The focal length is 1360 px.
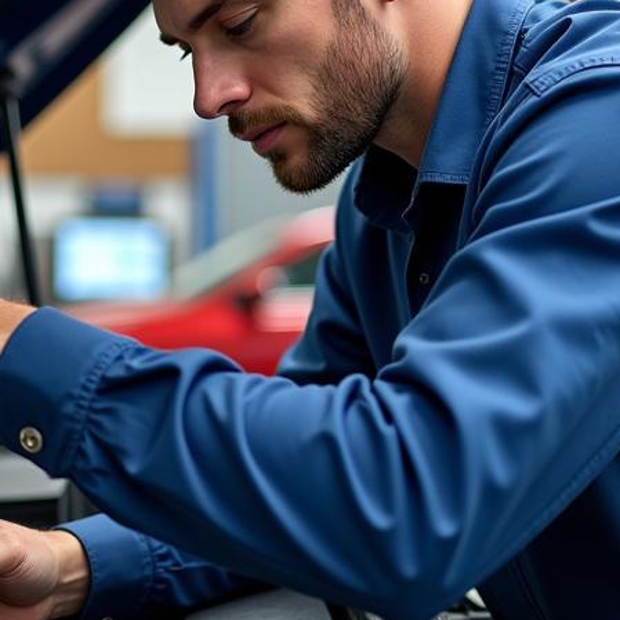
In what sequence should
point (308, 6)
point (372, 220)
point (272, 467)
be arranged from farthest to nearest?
point (372, 220)
point (308, 6)
point (272, 467)

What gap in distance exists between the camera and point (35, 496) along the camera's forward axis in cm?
155

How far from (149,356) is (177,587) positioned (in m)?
0.49

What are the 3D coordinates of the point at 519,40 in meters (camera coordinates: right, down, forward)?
(0.19, -0.25, 1.27)

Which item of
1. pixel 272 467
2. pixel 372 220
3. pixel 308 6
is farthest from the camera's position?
pixel 372 220

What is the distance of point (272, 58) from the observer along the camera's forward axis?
3.94ft

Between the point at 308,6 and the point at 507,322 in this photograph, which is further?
the point at 308,6

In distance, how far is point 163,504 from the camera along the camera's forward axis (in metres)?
0.92

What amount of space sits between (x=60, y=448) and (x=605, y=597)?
1.54 ft

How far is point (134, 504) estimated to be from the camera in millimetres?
931

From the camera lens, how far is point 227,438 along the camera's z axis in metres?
0.89

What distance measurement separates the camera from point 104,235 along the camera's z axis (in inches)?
342

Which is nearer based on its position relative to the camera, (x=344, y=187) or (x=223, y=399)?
(x=223, y=399)

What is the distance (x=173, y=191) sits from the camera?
37.9 feet

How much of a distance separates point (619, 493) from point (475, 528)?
269 mm

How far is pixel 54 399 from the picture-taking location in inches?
36.6

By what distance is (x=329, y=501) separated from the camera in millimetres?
867

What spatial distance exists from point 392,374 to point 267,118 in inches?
15.4

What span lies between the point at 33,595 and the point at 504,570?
0.42m

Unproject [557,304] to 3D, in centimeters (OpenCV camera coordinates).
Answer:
(16, 0, 90)

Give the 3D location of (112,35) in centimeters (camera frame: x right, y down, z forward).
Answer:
(-28, -39, 192)

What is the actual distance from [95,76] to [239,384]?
10852mm

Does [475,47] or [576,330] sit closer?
[576,330]
